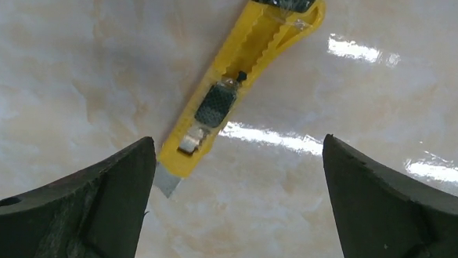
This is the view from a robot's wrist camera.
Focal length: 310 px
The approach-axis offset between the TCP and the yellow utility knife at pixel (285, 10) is 1.4in.
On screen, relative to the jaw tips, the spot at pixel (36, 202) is lower.
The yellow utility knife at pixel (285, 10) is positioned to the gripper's right.
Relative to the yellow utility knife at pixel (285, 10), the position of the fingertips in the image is lower.
